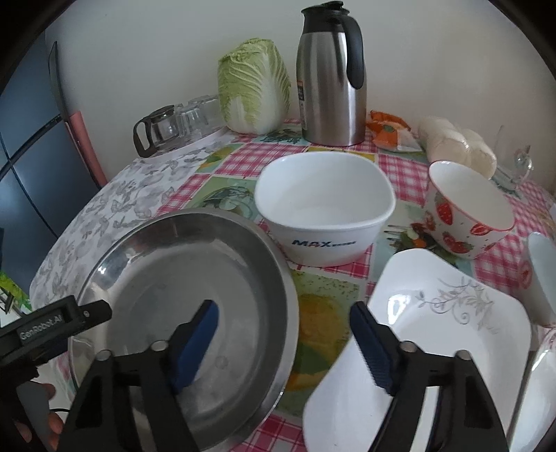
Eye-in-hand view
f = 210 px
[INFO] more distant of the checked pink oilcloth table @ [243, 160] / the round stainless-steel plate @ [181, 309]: The checked pink oilcloth table.
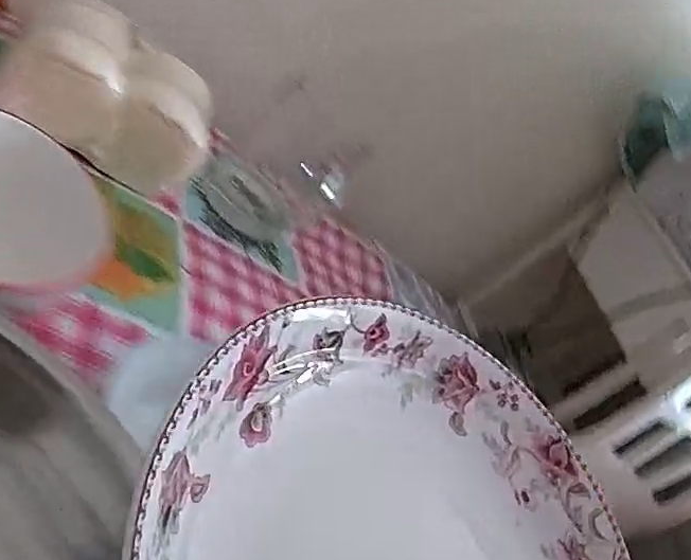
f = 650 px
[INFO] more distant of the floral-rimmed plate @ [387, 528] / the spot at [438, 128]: The spot at [438, 128].
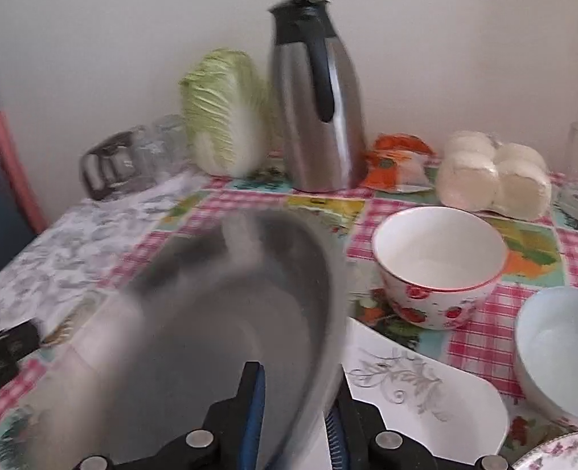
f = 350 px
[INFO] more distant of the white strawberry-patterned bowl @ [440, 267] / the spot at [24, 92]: The spot at [24, 92].
